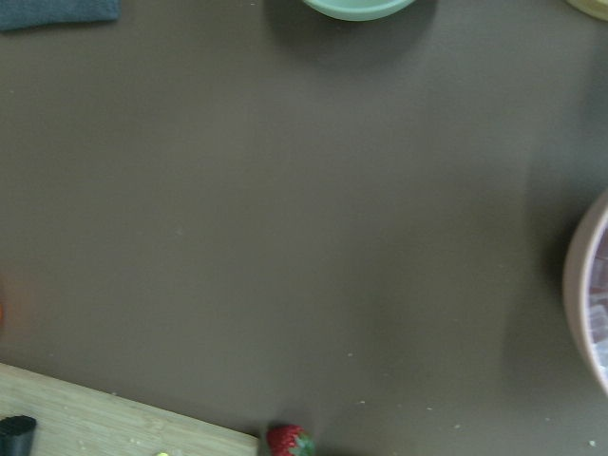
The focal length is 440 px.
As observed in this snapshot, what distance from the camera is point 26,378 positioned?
1.279 ft

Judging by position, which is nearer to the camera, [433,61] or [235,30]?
[433,61]

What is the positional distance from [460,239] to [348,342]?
0.12 m

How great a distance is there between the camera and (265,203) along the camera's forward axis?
0.36 m

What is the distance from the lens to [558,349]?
1.059ft

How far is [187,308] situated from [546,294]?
0.28 metres

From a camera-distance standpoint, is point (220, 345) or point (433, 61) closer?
point (433, 61)

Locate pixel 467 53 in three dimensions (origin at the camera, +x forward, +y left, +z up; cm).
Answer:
(33.1, -12.4, 13.1)

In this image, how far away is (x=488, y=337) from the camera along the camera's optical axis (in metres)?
0.33

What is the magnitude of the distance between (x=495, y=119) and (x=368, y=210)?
0.12m

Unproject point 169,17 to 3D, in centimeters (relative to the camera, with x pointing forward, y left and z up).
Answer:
(36.6, 11.2, 17.5)

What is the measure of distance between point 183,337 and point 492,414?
25.1 cm

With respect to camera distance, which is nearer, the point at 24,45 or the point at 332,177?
the point at 332,177

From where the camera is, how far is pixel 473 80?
0.33m

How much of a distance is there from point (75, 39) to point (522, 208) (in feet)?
1.29

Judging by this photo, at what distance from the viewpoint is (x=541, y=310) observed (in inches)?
12.72

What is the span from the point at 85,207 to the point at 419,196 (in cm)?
28.2

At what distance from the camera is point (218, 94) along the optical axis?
361 mm

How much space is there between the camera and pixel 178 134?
1.205 feet

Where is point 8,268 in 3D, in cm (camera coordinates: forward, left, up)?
(39.1, 26.5, -3.8)

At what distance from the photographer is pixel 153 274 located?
372mm
